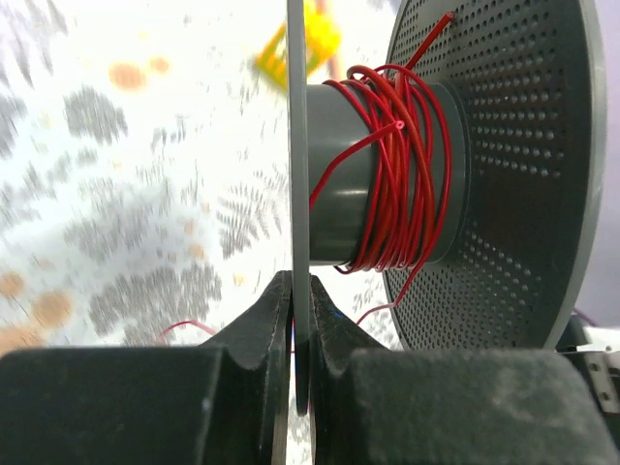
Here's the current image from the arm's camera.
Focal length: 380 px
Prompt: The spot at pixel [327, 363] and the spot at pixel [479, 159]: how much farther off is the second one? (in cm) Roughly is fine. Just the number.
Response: 6

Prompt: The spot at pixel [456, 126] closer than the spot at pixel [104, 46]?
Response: yes

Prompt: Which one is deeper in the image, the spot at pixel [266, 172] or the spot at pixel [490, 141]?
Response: spot at pixel [266, 172]

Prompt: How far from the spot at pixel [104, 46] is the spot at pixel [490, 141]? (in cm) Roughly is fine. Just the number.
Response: 43

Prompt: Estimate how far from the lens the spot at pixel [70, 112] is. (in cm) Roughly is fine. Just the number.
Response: 37

